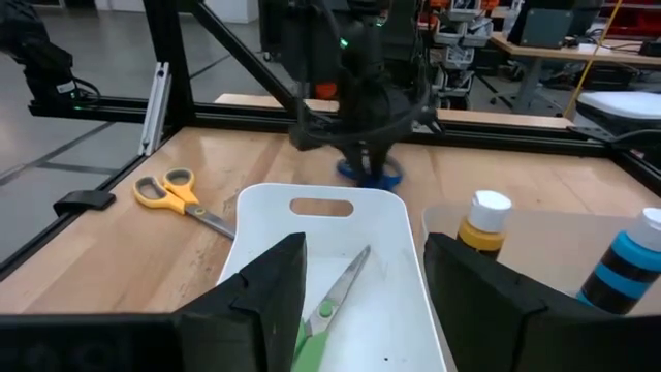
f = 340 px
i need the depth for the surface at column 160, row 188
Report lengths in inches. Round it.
Around 16 in.

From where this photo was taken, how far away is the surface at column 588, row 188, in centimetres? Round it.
Roughly 46 cm from the viewpoint.

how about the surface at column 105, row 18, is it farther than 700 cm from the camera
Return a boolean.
false

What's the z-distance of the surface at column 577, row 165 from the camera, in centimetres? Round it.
The camera is 52 cm from the surface at column 577, row 165.

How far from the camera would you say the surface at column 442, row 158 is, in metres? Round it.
Its depth is about 0.52 m.

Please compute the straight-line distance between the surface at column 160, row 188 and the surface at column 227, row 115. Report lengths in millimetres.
I get 222 mm.

